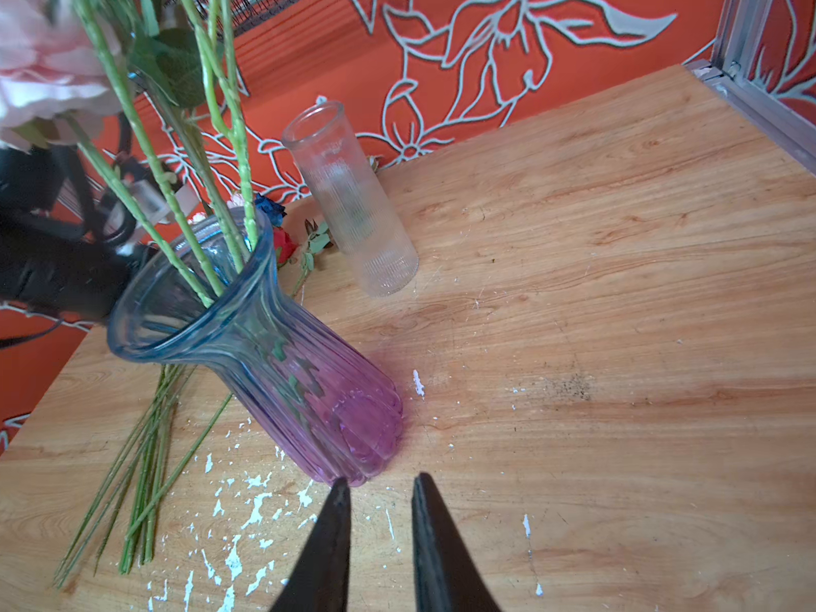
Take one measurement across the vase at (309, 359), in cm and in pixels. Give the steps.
Physical size ≈ 22.3 cm
Edge pixels: (151, 260), (403, 418)
Apparent size = sqrt((403 - 151)^2 + (418 - 260)^2) = 297 px
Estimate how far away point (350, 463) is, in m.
0.271
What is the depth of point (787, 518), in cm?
19.7
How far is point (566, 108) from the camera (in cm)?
51.8
